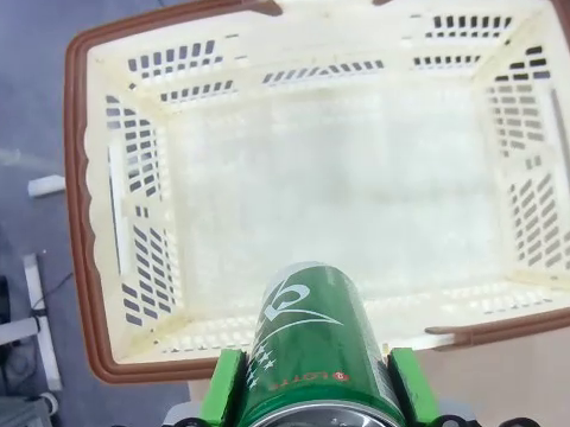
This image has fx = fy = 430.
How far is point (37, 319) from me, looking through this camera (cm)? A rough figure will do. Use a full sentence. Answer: The depth of point (37, 319) is 131 cm.
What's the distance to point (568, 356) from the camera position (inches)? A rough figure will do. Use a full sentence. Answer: In this image, the depth of point (568, 356) is roughly 17 in.
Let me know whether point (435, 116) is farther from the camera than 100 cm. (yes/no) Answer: No
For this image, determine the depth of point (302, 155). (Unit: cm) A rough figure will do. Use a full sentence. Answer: Point (302, 155) has a depth from the camera of 46 cm.
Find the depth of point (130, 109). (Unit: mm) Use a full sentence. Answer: Along the camera's viewing axis, point (130, 109) is 372 mm out.
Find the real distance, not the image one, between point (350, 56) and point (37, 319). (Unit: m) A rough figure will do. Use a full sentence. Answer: The vector from point (350, 56) to point (37, 319) has a length of 1.41 m.
